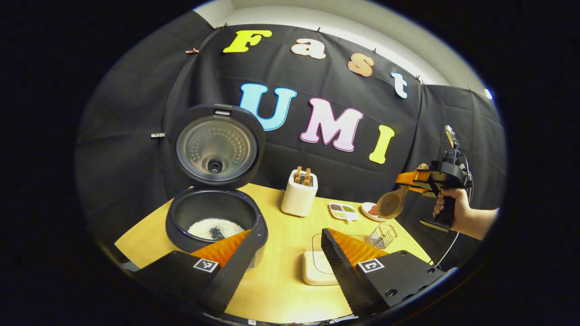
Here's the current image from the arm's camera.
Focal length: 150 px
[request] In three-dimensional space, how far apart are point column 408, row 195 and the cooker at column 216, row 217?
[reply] 108.8 cm
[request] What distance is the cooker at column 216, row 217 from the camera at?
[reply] 37.6 cm
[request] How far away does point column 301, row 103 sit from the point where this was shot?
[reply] 75.4 cm
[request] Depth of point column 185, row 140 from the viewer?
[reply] 27.1 cm
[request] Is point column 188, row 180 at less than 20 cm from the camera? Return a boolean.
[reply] false
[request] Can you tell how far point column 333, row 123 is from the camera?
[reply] 79.3 cm
